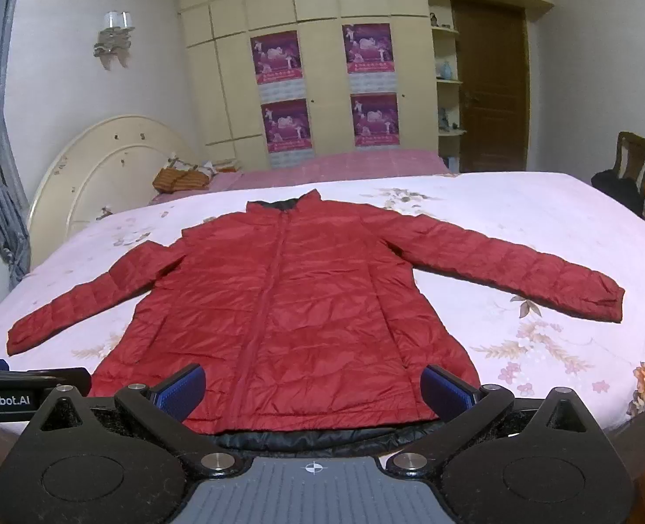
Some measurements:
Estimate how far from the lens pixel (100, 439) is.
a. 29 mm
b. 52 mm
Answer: b.
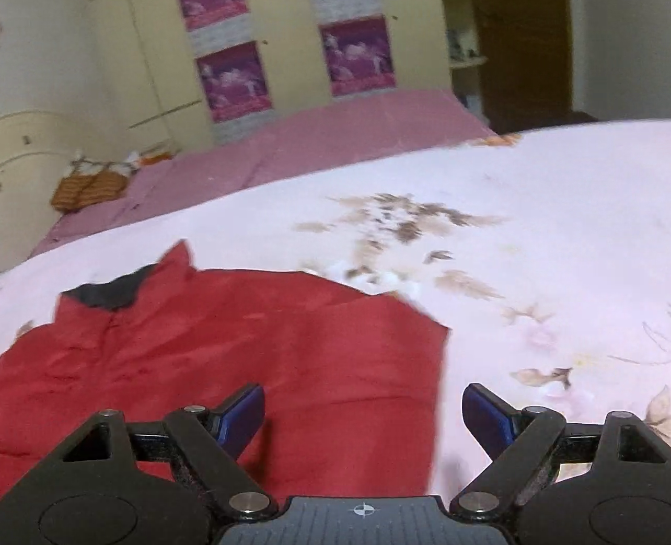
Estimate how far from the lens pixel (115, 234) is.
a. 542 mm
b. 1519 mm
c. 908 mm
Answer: a.
